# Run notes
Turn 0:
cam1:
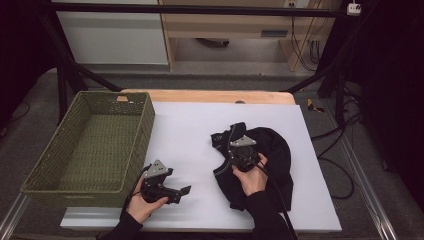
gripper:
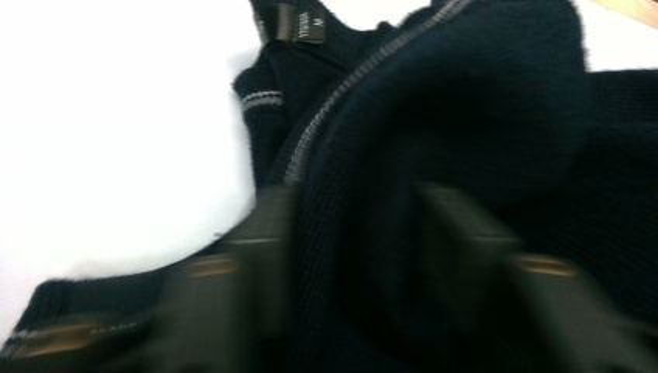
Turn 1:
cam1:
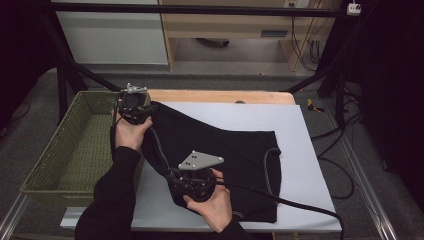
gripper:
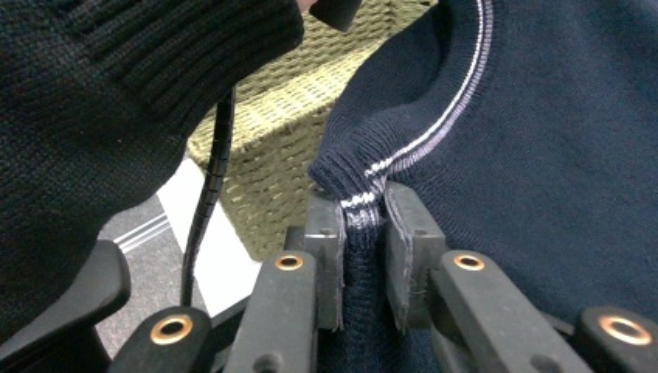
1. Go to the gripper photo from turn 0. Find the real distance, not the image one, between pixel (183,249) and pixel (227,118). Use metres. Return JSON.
{"result_m": 0.06}
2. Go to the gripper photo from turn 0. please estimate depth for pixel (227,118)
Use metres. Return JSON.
{"result_m": 0.16}
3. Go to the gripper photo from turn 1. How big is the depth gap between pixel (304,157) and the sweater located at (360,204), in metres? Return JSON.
{"result_m": 0.16}
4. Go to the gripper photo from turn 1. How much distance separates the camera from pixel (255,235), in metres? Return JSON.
{"result_m": 0.27}
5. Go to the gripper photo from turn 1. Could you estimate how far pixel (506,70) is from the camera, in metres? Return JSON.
{"result_m": 0.15}
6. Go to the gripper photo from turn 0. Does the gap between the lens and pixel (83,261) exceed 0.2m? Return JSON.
{"result": false}
